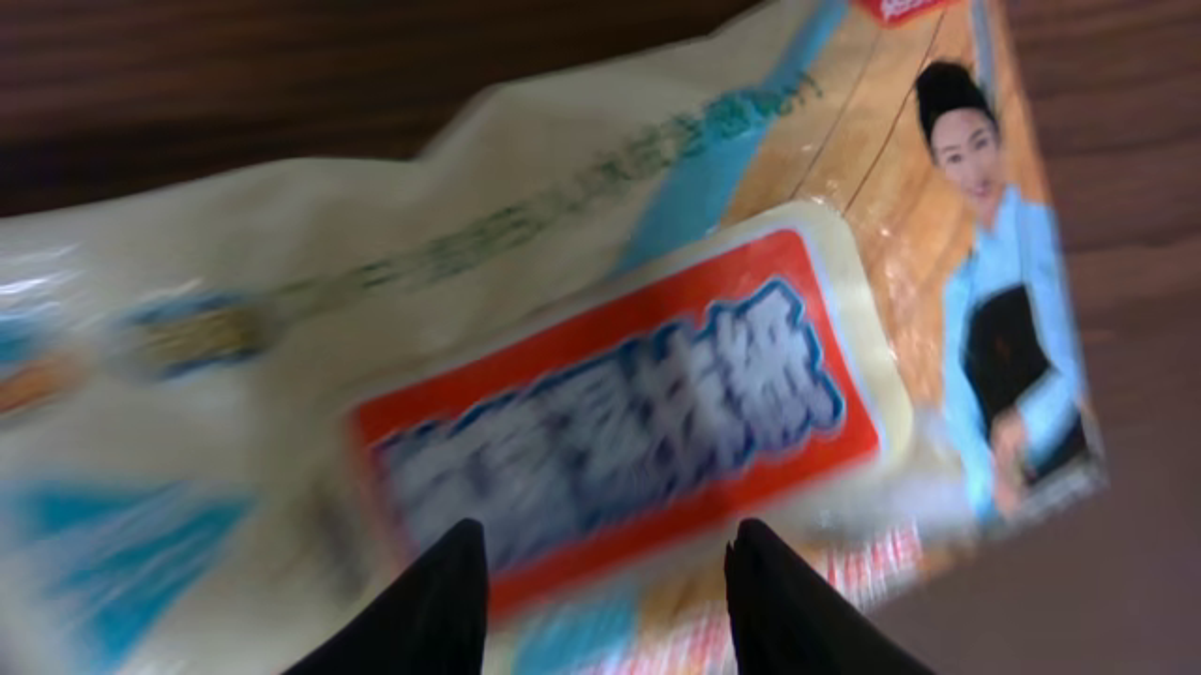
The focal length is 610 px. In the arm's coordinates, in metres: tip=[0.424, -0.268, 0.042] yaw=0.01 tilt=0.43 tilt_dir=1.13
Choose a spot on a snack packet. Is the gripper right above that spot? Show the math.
Snack packet: at (620, 375)
Going straight down, the gripper lands at: (588, 534)
Gap right in the image ~ 0.005 m
Gap up in the image ~ 0.027 m
Image right, in the arm's axes = (cos(yaw), sin(yaw)) = (cos(0.01), sin(0.01)) = (1.000, 0.010)
Image up, in the arm's axes = (-sin(yaw), cos(yaw)) = (-0.010, 1.000)
Move = gap right * image right + gap up * image up = 0.005 * (1.000, 0.010) + 0.027 * (-0.010, 1.000) = (0.005, 0.027) m
Goal = tip + move = (0.424, -0.268) + (0.005, 0.027) = (0.429, -0.241) m
Distance to move = sqrt(0.005**2 + 0.027**2) = 0.027 m
Lined up (within 0.02 m)? 0.027 >= 0.02, so no
